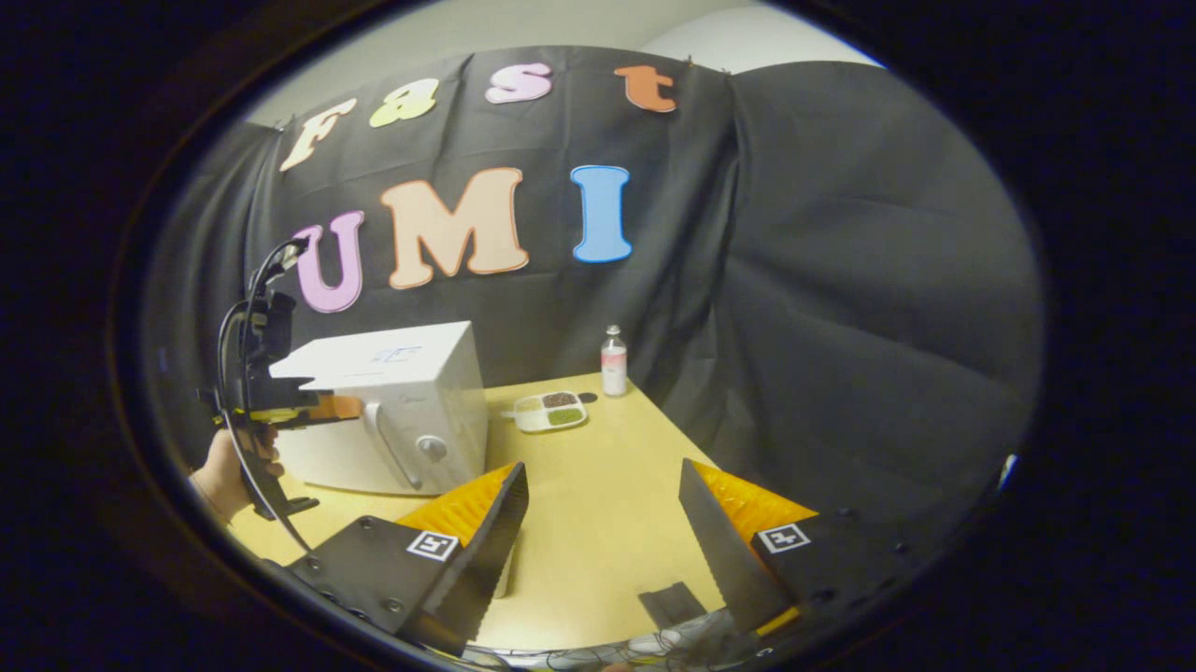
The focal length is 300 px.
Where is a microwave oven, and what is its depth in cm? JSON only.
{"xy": [392, 411], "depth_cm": 30.9}
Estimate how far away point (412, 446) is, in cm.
33.0
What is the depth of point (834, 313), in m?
0.537
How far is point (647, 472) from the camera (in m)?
0.458
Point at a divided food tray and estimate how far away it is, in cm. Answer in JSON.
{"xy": [550, 411], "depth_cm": 65.6}
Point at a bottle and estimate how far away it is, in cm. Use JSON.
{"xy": [613, 361], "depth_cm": 69.3}
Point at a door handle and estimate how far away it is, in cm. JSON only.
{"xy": [385, 446], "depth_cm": 29.5}
